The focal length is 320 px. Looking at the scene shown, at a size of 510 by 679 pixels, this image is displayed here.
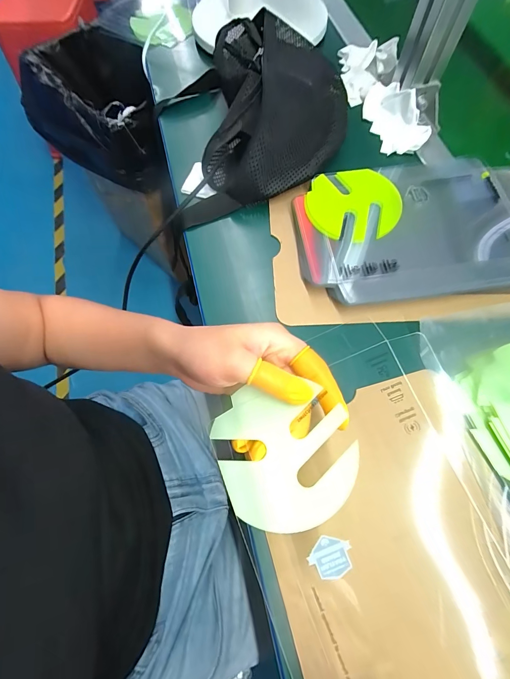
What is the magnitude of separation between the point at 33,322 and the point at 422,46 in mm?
503

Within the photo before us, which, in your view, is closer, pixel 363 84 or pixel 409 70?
pixel 409 70

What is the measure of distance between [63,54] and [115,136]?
1.305ft

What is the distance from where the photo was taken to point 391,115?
0.41 metres

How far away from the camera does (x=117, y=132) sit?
2.258ft

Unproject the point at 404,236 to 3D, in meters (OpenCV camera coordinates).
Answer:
(0.149, -0.103, 0.320)

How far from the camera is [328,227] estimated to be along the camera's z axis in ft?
1.07

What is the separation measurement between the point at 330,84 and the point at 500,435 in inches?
17.16

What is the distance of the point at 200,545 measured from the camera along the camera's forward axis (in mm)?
372

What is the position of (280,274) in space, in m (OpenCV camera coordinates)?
(0.026, -0.067, 0.331)

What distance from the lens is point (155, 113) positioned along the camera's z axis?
18.03 inches

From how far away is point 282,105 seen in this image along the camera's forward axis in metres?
0.36

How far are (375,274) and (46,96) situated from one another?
2.919 feet

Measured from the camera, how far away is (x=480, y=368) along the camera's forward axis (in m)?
0.28

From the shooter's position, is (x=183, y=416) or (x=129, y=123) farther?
(x=129, y=123)

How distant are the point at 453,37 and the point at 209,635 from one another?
695 mm

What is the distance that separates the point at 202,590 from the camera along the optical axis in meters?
0.35

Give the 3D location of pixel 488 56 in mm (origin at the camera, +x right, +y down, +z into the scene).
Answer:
(746, -906, 1027)

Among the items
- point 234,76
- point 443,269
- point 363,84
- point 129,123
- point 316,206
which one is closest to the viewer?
point 443,269

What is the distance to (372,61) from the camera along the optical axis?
0.46 m

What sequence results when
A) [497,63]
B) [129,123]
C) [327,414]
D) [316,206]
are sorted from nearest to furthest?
1. [327,414]
2. [316,206]
3. [129,123]
4. [497,63]

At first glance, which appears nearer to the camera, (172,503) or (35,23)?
(172,503)

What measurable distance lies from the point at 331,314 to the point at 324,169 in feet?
0.55
